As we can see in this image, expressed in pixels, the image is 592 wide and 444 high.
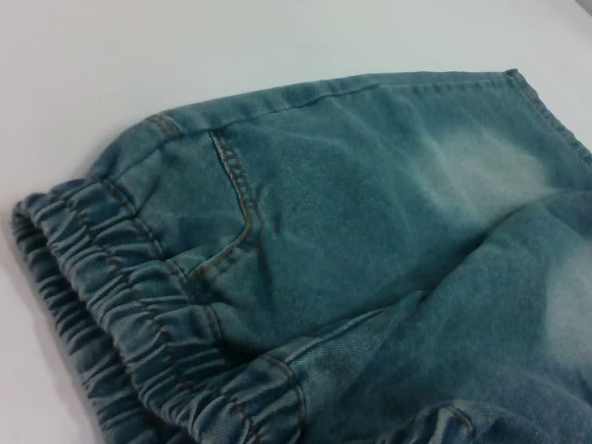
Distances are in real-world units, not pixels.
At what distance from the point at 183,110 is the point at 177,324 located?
132 mm

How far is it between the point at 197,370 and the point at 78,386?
0.044 m

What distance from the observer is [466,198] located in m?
0.389

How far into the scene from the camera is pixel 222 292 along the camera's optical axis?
244mm

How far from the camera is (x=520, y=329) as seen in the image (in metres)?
0.306

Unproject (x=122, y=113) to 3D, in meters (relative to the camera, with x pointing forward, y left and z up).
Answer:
(0.300, 0.088, 0.059)

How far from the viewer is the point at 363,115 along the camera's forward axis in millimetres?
385

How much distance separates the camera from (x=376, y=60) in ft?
1.493

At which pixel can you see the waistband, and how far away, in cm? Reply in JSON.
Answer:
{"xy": [112, 315], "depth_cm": 21.3}

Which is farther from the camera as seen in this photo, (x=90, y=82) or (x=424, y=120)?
(x=424, y=120)

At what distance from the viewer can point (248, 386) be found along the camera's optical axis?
0.220 m

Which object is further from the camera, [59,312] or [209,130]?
[209,130]

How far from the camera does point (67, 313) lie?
218 mm

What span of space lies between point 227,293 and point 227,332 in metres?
0.019

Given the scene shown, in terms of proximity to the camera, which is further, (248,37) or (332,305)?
(248,37)

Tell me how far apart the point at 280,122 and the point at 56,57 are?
0.417 ft

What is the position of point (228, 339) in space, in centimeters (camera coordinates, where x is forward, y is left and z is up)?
(23.1, 2.5, -4.7)

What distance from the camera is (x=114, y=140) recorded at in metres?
0.286
